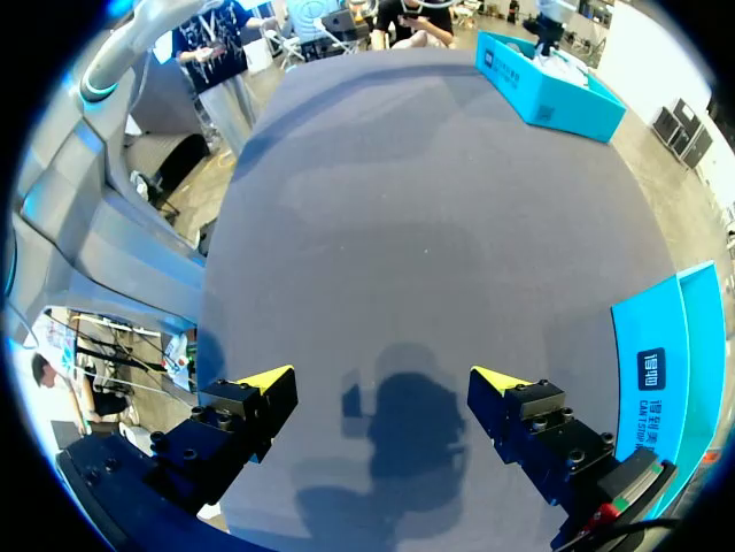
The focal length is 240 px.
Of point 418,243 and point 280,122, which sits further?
point 280,122

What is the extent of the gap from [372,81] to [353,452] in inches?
30.52

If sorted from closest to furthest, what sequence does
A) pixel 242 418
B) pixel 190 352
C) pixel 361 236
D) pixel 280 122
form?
pixel 242 418
pixel 361 236
pixel 280 122
pixel 190 352

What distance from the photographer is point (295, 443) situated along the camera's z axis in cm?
23.9

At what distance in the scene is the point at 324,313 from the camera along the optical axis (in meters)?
0.29

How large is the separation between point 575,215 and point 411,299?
316 mm

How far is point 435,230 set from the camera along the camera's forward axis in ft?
1.02

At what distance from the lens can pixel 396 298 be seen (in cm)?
28.6

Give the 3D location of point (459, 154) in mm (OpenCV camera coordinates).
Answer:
(129, -216, 353)

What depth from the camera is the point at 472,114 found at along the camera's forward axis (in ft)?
1.29

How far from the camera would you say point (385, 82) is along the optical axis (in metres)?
0.47

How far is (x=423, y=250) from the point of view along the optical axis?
0.30m

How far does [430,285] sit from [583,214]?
0.31 m

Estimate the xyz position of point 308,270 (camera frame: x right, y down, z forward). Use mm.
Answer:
(-100, -16, 311)

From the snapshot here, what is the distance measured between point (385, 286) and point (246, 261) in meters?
0.22

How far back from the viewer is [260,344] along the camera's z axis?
0.28 meters

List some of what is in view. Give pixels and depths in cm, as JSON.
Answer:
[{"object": "table", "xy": [436, 207], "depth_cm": 32.2}]

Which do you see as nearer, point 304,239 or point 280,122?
point 304,239
